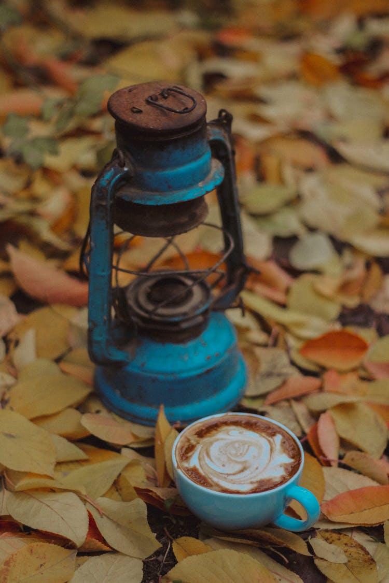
Query: Which would measure longer end to end, the vintage oil lamp at (163, 303) or the rusty lantern cap at (158, 109)?
1) the vintage oil lamp
2) the rusty lantern cap
Result: 1
Query: How wide must the gripper open to fit around the coffee cup at (242, 472)?
1) 11 cm
2) 21 cm
Result: 1
Query: For a 29 cm opening, is the vintage oil lamp at (163, 303) narrow enough?
1) Yes
2) No
Result: 1
Query: closer one? the vintage oil lamp at (163, 303) / the blue ceramic cup at (247, 503)
1) the blue ceramic cup
2) the vintage oil lamp
Result: 1
Query: is the blue ceramic cup at (247, 503) thinner than 20 cm across
1) Yes
2) No
Result: 1
